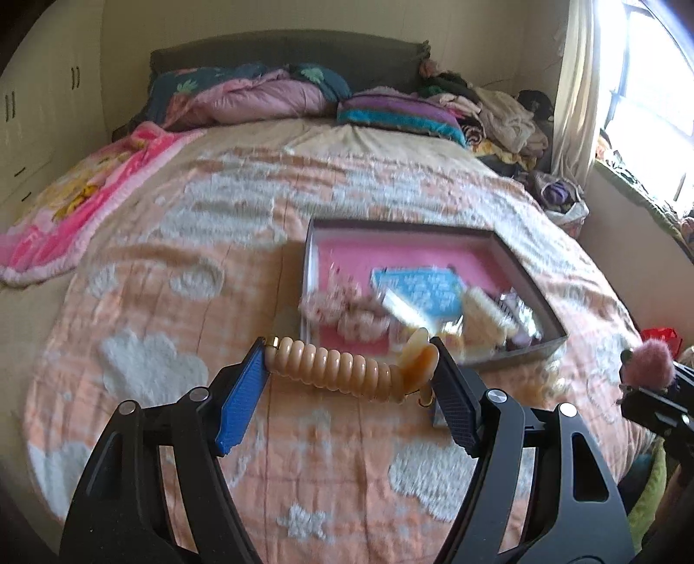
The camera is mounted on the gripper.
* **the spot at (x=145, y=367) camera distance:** 20 centimeters.
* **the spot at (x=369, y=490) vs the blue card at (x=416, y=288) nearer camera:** The spot at (x=369, y=490).
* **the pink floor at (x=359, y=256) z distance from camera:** 36 centimeters.
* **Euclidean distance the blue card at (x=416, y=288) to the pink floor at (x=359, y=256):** 9 centimeters.
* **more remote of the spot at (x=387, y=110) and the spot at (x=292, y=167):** The spot at (x=387, y=110).
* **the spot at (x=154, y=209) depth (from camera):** 41 centimeters.
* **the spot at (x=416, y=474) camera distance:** 17 centimeters.
